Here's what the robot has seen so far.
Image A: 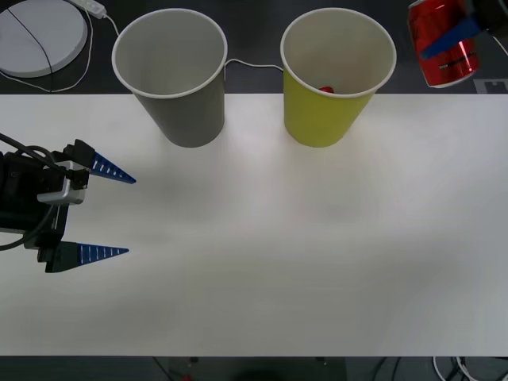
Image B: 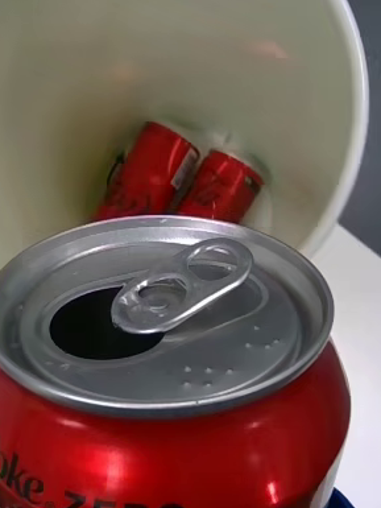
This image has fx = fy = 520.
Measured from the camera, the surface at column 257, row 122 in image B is 35.7 cm away.
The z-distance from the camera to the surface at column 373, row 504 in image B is 41.8 cm.
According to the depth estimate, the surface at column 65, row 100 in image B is 35.0 cm from the camera.
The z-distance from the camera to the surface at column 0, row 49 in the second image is 28.0 cm.
